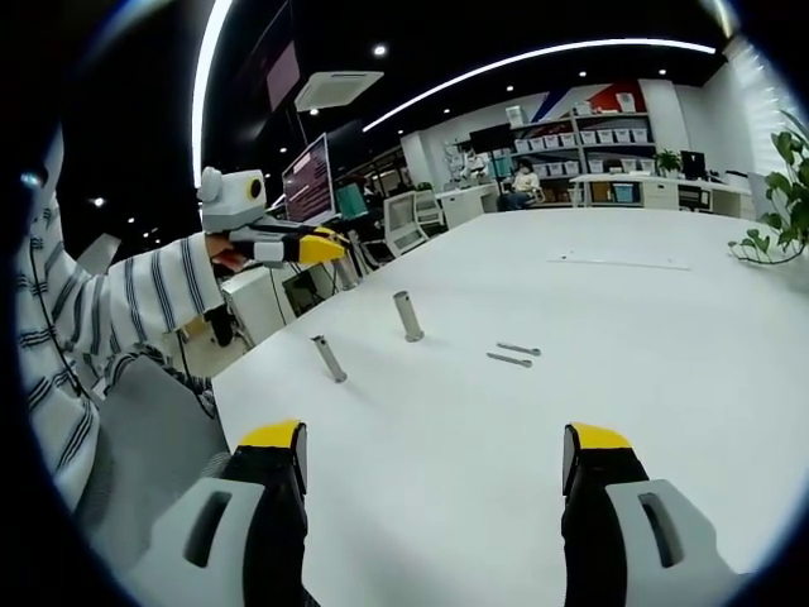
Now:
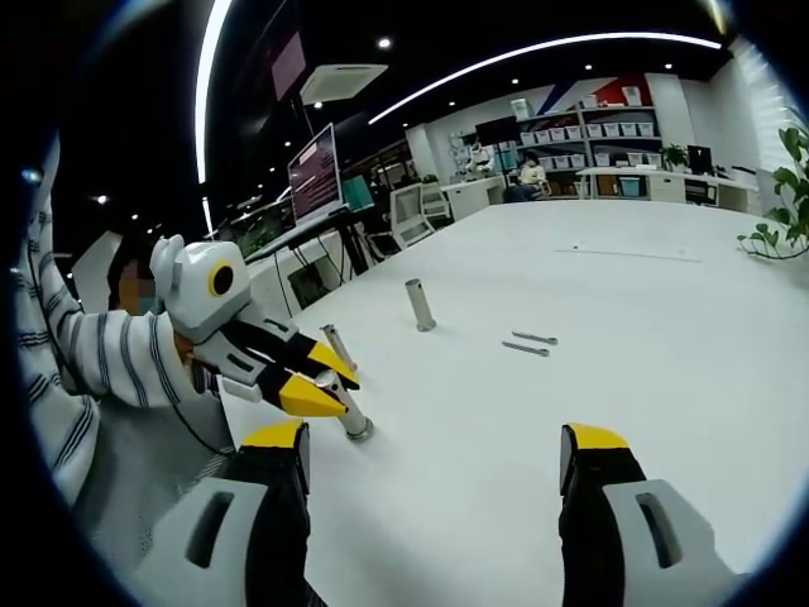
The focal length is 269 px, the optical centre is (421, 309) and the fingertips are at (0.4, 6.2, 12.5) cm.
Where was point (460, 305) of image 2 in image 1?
[449, 315]
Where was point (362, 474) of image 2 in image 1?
[355, 478]
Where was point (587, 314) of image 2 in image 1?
[573, 323]
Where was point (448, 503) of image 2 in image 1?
[436, 507]
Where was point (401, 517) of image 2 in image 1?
[392, 519]
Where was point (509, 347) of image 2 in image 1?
[494, 359]
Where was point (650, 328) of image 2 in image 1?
[636, 336]
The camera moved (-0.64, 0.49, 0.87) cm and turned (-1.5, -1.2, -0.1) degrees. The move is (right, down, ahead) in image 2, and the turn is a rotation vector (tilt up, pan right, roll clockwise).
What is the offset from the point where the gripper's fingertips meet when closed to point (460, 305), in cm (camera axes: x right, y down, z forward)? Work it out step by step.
Match in image 1: (449, 315)
Lens distortion: small
Without the rotation = (449, 315) rotated by (1.5, 1.2, 0.1) degrees = (455, 308)
Disparity in x = 455 - 460 = -5 px, too small to triangulate
Depth ~ 37.6 cm
Right of the camera = (x - centre x) * depth / focal length = (460 - 421) * 37.6 / 269 = 5.5 cm
Down from the camera = (y - centre y) * depth / focal length = (305 - 309) * 37.6 / 269 = -0.6 cm
Offset = (right, down, depth) - fingertips = (5.5, -0.6, 37.6) - (0.4, 6.2, 12.5) = (5.1, -6.8, 25.1) cm
Between the fingers? no
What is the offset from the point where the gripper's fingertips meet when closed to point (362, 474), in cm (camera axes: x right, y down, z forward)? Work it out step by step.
Match in image 1: (355, 478)
Lens distortion: too large to triangulate
Depth ~ 17.6 cm
Right of the camera ~ -4.6 cm
Down from the camera ~ 12.8 cm
Offset = (right, down, depth) - fingertips = (-4.6, 12.8, 17.6) - (0.4, 6.2, 12.5) = (-5.0, 6.6, 5.1) cm
Between the fingers? no
